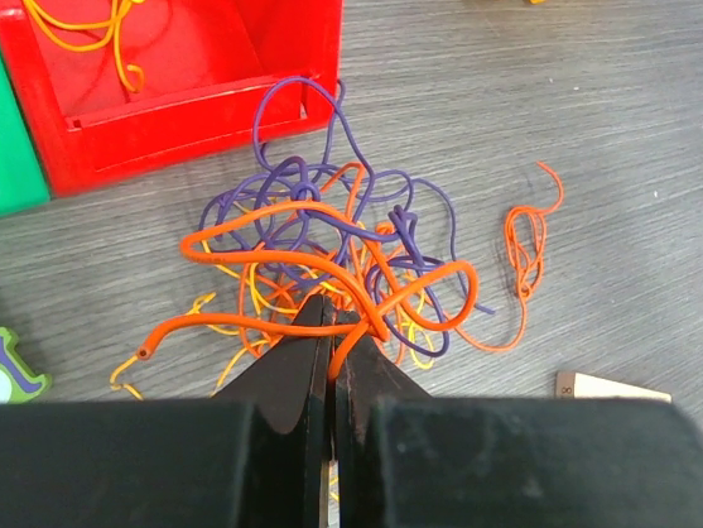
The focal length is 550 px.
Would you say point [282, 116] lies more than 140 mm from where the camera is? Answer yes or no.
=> yes
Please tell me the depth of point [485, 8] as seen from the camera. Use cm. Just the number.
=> 33.9
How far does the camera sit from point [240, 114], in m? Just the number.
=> 0.219
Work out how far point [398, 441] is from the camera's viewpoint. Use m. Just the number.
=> 0.034
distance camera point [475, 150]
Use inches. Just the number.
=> 12.4
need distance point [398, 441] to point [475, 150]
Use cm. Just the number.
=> 29.9
